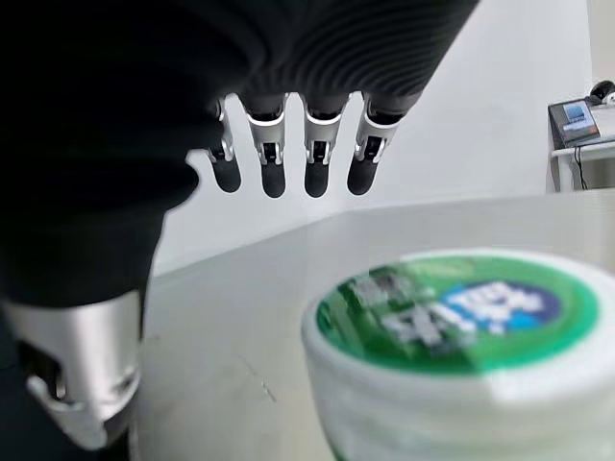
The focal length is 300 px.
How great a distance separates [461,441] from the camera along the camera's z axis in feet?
0.329

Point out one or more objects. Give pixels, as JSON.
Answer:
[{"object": "green lid", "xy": [452, 316]}]

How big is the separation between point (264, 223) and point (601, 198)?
0.493 metres

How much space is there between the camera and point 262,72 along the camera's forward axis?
0.209ft

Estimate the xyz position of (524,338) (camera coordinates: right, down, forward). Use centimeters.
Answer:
(10.2, 4.1, 13.4)

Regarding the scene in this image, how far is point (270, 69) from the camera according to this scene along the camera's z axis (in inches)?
2.49

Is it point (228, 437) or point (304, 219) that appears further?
point (304, 219)

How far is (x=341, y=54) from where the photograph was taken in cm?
6.3

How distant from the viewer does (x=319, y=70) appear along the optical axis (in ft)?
0.221

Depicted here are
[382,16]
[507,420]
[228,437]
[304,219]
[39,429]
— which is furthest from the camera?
[304,219]

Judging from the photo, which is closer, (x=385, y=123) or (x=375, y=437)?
(x=375, y=437)

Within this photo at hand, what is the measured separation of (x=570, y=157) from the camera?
1.196 m

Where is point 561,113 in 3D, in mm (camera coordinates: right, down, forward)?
(1052, -516, 1177)

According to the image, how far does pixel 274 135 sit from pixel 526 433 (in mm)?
155

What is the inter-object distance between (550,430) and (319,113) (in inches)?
5.82

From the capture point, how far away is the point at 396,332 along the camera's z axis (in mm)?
142

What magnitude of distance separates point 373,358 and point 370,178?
9.5 cm

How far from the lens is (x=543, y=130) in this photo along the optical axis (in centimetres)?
114.8
